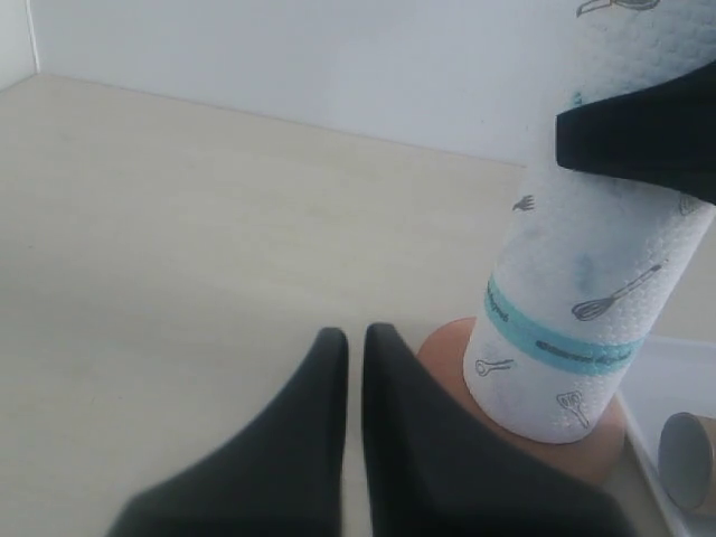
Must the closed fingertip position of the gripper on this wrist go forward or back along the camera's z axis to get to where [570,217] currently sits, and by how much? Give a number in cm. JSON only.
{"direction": "forward", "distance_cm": 11.5}

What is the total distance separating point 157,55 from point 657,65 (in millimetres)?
634

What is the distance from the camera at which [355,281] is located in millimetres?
449

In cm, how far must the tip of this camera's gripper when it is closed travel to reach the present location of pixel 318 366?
2.8

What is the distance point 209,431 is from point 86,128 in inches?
17.04

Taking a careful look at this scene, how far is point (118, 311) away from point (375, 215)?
25.5 centimetres

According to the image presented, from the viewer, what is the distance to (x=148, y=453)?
29.8 cm

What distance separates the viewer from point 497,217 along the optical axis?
57.5 cm

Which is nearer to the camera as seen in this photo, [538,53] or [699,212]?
[699,212]

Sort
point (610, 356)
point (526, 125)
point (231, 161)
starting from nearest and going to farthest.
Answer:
point (610, 356)
point (231, 161)
point (526, 125)

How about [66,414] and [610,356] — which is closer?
[610,356]

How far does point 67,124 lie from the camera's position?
1.997ft

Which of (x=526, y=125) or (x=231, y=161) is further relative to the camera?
(x=526, y=125)

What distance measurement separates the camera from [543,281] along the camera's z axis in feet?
0.838

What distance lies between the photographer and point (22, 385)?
1.057ft

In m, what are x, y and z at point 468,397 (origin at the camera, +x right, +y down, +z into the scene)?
(0.067, 0.092, 0.329)

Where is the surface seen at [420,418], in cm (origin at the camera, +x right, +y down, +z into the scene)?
(0.9, 2.5, 7.8)

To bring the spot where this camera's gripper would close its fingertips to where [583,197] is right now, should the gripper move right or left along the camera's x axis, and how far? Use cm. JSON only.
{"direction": "right", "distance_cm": 9.2}

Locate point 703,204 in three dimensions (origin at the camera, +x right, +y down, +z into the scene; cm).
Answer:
(13.5, -1.5, 21.6)

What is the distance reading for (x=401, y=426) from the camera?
0.249ft

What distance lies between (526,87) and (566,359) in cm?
44.8

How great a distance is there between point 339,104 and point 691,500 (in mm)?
538

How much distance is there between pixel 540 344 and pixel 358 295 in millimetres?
182

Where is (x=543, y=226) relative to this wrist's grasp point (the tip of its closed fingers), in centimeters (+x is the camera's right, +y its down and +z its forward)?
(8.2, -3.9, 12.6)

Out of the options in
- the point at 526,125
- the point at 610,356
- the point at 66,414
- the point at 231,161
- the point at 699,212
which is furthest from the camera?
the point at 526,125

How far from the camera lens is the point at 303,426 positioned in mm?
75

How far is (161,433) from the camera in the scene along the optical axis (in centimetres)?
30.9
